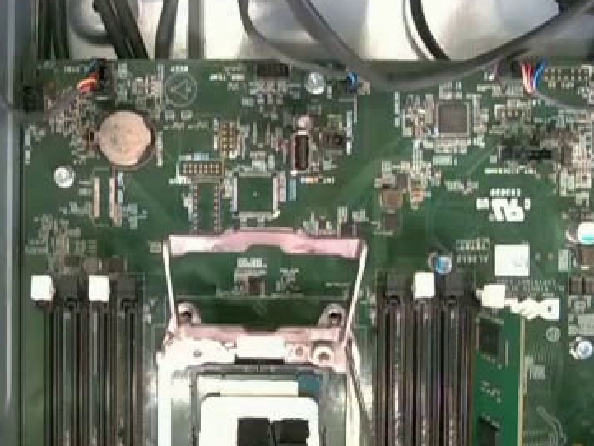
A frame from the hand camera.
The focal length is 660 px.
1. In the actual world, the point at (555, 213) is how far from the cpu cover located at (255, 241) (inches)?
4.4 in
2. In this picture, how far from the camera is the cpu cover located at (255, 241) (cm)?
It's 24.3 cm away.
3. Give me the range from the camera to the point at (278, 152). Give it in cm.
Around 24.5 cm.
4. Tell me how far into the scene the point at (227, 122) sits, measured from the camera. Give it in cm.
I'd say 24.3 cm.
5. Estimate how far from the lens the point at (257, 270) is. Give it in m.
0.246 m, roughly.
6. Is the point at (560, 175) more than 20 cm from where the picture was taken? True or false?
True
